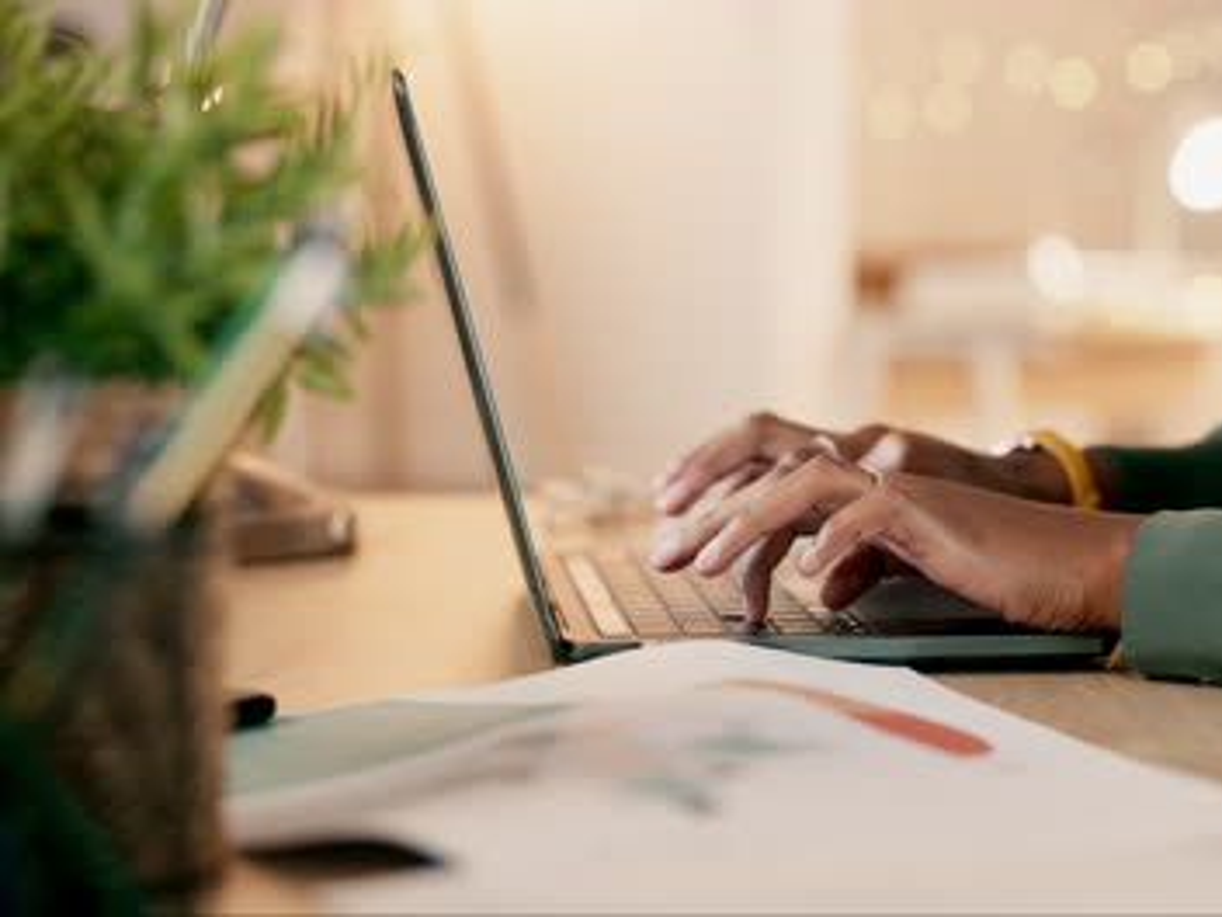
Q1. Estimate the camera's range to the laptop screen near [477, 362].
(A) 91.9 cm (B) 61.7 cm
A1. A

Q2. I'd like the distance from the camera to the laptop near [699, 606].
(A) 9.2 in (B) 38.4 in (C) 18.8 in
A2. B

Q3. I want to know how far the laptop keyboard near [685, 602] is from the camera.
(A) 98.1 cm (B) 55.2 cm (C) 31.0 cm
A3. A

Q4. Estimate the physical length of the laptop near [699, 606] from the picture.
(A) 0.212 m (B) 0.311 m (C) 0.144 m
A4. B

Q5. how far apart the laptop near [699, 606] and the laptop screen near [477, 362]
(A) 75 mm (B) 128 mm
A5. B

